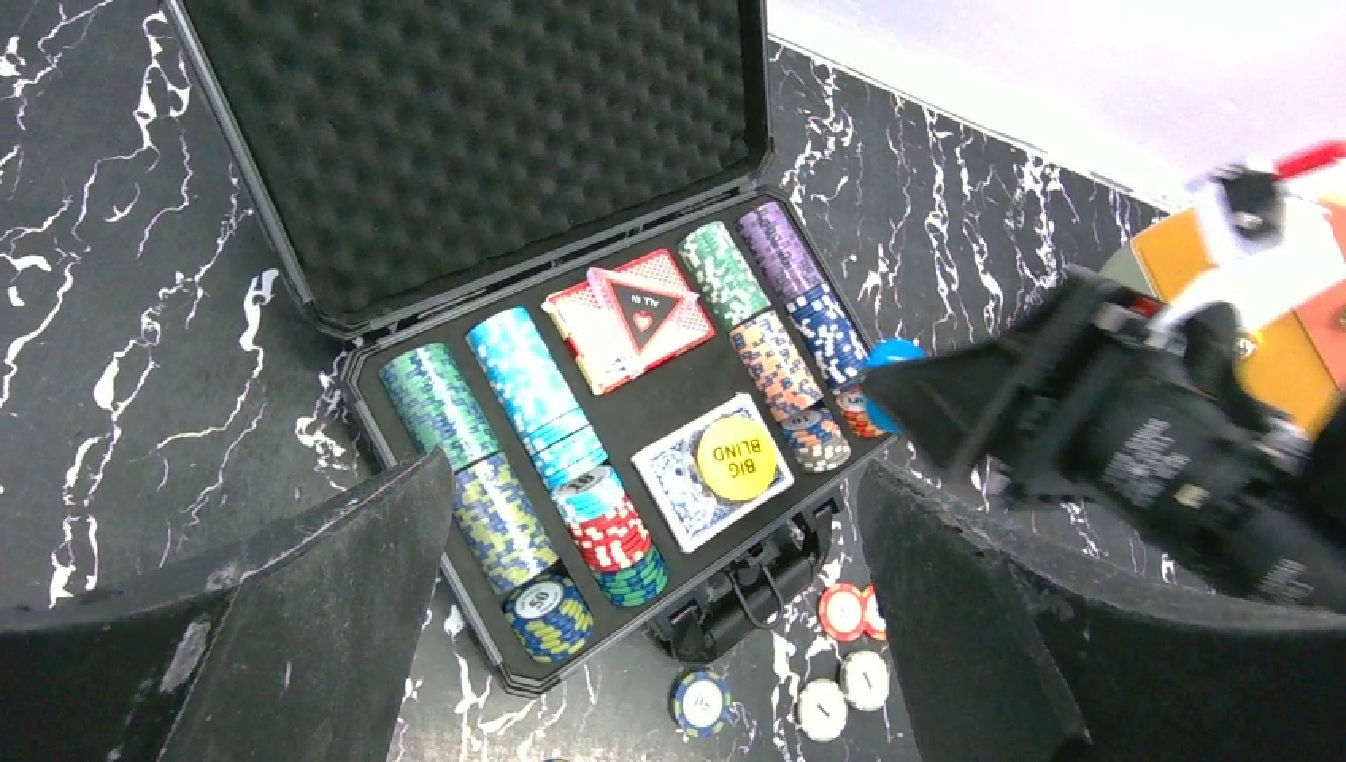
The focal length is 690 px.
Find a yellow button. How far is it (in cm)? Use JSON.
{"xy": [735, 451], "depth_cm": 41.1}
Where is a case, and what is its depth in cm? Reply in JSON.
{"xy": [488, 143], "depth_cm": 39.3}
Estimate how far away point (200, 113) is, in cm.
41.5
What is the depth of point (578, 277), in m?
0.424
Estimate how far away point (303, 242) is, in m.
0.350
